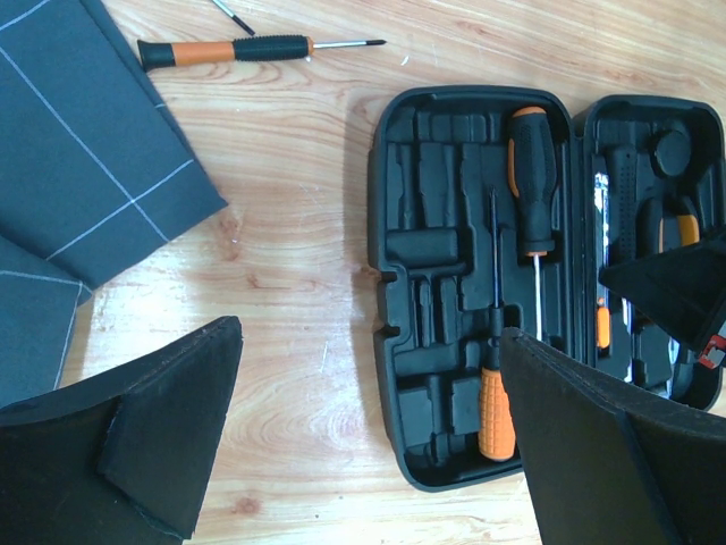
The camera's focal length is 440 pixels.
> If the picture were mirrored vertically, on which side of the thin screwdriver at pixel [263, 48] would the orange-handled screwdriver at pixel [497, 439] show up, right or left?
right
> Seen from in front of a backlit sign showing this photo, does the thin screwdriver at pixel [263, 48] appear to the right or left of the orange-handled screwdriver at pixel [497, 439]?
left
